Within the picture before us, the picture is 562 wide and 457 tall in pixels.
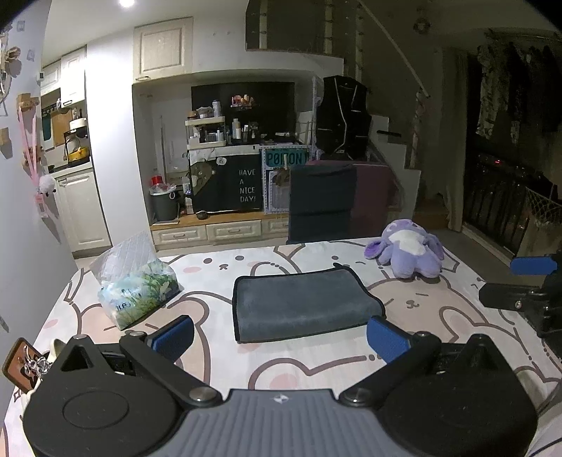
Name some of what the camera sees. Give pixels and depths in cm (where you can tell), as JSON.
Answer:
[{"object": "bed", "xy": [218, 355], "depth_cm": 43.4}, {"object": "grey towel", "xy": [302, 302], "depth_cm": 54.4}, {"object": "purple plush toy", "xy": [409, 248], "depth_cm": 63.1}, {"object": "dark chair", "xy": [321, 204], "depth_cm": 139.0}, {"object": "chain", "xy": [28, 365]}, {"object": "clear plastic bag", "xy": [137, 285]}]

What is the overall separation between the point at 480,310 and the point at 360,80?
2064 millimetres

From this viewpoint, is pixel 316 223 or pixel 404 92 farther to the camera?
pixel 404 92

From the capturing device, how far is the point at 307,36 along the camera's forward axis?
1.532 meters

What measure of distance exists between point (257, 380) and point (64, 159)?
273.9cm

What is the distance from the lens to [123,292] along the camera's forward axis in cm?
46.1

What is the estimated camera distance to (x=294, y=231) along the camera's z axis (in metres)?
1.435

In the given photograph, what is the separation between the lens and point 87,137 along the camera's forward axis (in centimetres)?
169.6

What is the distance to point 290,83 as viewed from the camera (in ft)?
6.820

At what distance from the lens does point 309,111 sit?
1945 mm

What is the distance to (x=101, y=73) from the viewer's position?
131.6 cm

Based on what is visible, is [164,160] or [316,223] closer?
[316,223]

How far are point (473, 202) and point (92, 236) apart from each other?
4.136 metres

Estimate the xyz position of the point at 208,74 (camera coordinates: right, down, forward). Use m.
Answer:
(-0.567, -1.432, 1.653)

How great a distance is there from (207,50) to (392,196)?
2121 mm

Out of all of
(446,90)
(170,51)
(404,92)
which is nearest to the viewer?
(170,51)

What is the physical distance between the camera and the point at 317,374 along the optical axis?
0.401 meters

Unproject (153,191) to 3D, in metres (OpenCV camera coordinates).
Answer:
(-1.106, -0.570, 2.055)
